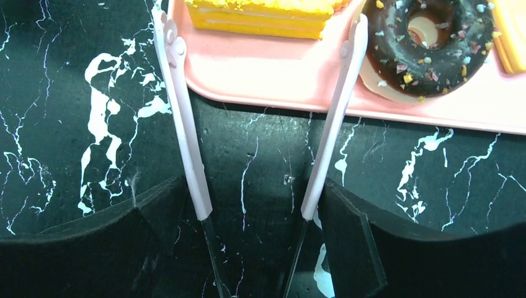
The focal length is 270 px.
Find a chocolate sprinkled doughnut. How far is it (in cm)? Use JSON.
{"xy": [424, 71], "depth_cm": 12.6}
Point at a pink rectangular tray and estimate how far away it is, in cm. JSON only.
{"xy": [245, 69], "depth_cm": 15.2}
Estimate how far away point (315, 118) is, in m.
0.157
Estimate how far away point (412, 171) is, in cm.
15.9
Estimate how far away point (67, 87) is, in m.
0.152
